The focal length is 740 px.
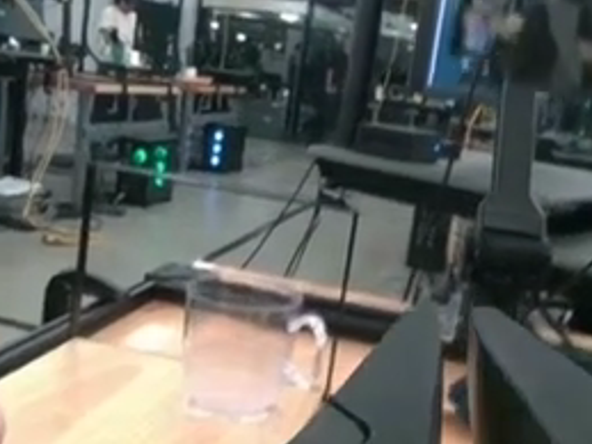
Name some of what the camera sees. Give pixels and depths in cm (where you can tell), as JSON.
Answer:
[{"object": "tiny clear cup", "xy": [241, 342]}, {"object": "wooden table", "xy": [97, 426], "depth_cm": 46.1}]

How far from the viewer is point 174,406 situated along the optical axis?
1.637 feet

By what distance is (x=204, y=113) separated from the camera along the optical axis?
5724 millimetres

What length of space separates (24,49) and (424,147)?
13.724 ft

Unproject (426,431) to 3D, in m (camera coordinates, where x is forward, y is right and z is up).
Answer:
(0.068, 0.012, -0.019)

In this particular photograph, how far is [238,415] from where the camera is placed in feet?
1.621

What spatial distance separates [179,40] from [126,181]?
1.152 meters

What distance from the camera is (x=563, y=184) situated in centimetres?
133.3

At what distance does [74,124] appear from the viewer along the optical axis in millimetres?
5197

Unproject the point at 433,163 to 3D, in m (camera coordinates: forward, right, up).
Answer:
(1.279, 0.242, 0.102)

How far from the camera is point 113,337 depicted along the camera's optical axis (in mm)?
722

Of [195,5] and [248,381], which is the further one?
[195,5]

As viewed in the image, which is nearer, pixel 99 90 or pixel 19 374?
pixel 19 374

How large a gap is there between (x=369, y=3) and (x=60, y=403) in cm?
100.6

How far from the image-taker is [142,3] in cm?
555.0

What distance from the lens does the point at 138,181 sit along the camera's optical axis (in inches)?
214.08

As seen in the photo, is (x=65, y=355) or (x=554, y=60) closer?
(x=554, y=60)

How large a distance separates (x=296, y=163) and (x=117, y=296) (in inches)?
202.15
